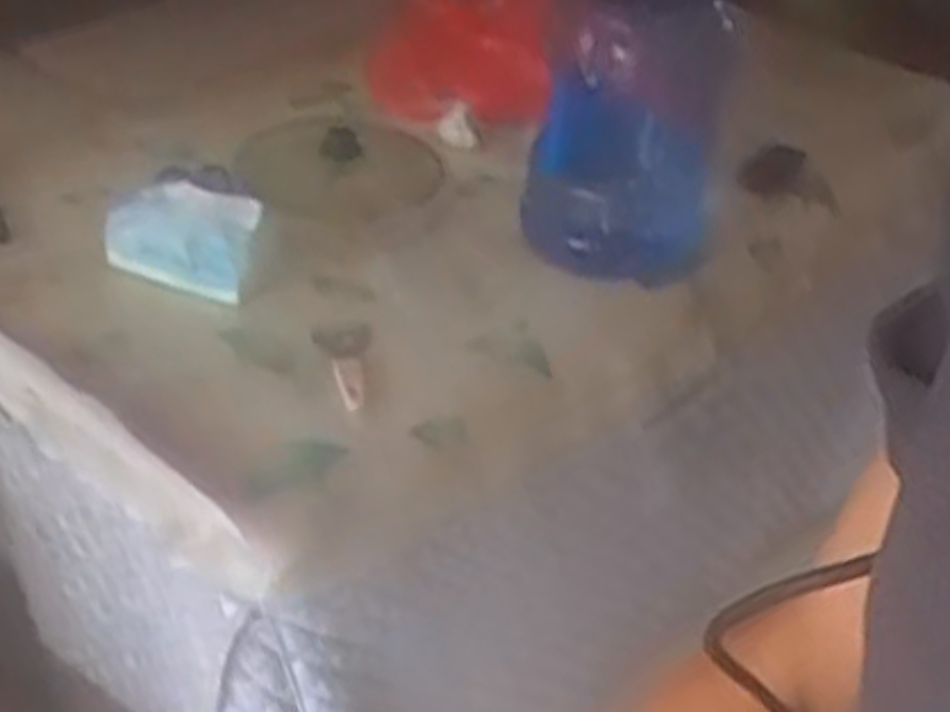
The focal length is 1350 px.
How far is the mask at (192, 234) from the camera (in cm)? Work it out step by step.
Edges: (106, 215), (252, 254)
True size ≈ 16.1 cm
Size in pixels = √((252 − 106)² + (254 − 215)²) = 151 px
Depth = focal length × true size ÷ size in pixels = 1350 × 16.1 ÷ 151 = 143.9 cm
